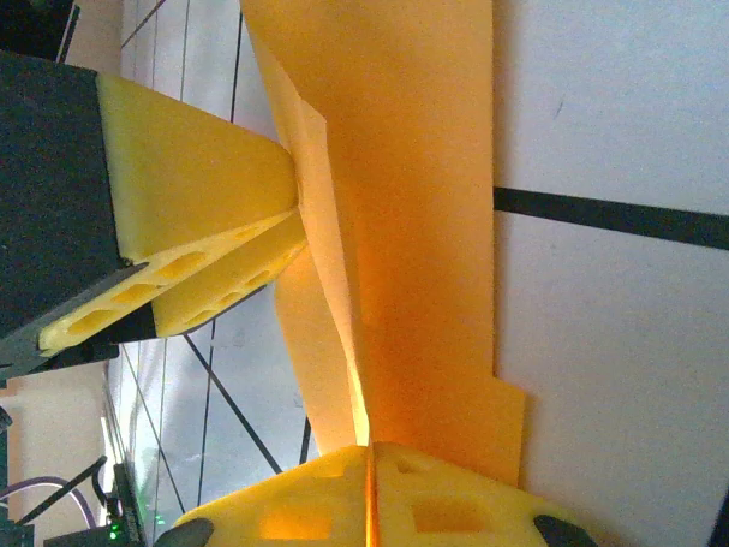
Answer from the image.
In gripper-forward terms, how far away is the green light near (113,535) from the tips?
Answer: 19.8 cm
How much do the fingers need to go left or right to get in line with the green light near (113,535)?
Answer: 21.3 cm to the left
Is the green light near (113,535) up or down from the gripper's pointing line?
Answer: down
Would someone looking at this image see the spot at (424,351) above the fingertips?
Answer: yes
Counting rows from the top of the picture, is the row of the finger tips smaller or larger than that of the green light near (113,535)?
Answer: smaller
